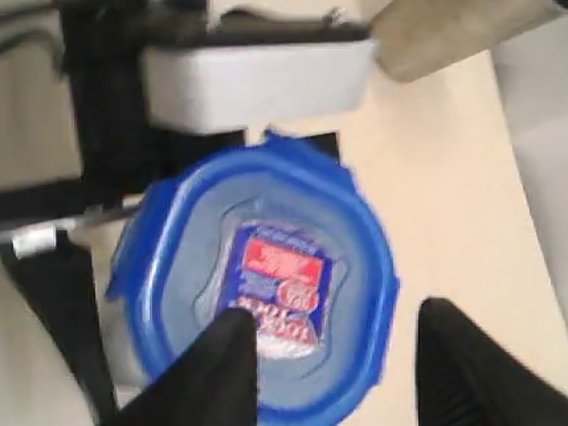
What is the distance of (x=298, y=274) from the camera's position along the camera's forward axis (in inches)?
8.12

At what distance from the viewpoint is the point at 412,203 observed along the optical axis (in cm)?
52.4

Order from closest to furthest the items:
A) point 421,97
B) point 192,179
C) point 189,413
point 189,413 < point 192,179 < point 421,97

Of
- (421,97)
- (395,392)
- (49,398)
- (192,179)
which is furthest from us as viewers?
(421,97)

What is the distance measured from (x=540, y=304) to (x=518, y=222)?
77mm

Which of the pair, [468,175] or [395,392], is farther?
[468,175]

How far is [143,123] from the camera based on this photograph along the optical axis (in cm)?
23.2

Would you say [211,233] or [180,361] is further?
[211,233]

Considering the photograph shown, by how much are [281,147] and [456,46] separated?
31.3 cm

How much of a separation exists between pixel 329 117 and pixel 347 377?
1.021ft

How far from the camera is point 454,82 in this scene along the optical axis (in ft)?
1.973

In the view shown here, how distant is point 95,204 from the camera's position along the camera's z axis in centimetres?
24.2

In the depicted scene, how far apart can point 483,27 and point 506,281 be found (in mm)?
231

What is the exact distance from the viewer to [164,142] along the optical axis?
233 millimetres

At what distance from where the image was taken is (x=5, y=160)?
34.5 centimetres

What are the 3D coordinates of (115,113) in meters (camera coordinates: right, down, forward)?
(-0.059, -0.035, 0.232)

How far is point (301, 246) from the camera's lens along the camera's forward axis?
20.9cm

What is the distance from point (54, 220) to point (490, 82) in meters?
0.511

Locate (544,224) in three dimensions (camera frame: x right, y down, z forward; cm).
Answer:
(24.6, 1.1, 60.9)

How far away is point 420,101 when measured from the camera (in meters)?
0.563

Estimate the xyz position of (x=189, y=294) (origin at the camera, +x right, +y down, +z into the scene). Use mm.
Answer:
(-27, 23, 186)

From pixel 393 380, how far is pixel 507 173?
0.843ft

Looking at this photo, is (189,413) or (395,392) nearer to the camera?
(189,413)
